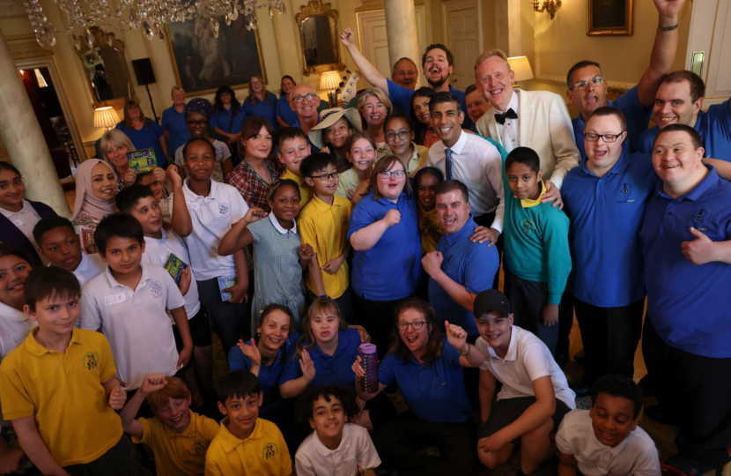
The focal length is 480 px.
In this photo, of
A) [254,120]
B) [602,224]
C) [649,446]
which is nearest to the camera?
[649,446]

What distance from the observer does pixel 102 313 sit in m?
2.54

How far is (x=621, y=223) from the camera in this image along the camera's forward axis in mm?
2496

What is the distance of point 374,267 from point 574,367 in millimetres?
1646

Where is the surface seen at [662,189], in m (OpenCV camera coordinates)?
(1.44, -0.24, 2.34)

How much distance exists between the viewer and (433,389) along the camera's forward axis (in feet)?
8.84

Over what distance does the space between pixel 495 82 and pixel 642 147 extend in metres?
0.95

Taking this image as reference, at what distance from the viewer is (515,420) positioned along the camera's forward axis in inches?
94.3

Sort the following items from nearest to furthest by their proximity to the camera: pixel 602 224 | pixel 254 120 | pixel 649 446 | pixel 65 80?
1. pixel 649 446
2. pixel 602 224
3. pixel 254 120
4. pixel 65 80

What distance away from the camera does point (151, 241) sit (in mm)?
2943

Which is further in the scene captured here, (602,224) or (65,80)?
(65,80)

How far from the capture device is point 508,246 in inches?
114

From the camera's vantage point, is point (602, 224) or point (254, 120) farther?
point (254, 120)

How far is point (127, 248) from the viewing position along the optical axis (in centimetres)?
252

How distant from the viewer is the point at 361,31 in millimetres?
10328

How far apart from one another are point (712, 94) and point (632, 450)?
14.6 ft

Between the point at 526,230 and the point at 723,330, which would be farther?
the point at 526,230

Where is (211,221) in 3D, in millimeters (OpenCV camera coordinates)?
(-994, -105, 3123)

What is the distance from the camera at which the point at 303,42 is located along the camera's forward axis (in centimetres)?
996

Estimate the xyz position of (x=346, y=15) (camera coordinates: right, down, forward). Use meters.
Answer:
(-0.40, -4.70, 10.20)

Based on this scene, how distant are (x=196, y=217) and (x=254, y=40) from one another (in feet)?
25.6

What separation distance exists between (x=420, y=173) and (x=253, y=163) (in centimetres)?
124

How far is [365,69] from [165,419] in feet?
9.86
